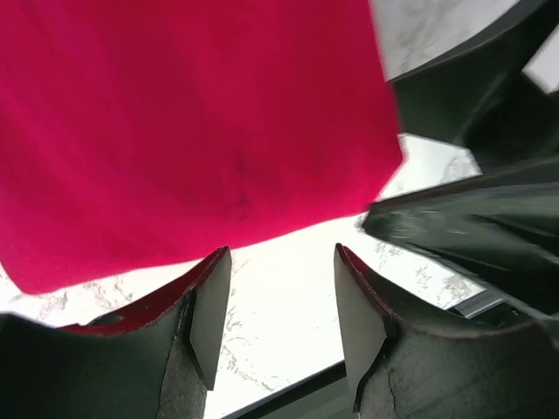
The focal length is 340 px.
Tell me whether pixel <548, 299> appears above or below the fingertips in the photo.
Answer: below
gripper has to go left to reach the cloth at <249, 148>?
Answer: yes
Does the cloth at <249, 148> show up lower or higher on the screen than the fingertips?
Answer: higher
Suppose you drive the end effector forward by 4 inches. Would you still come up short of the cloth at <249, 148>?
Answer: no
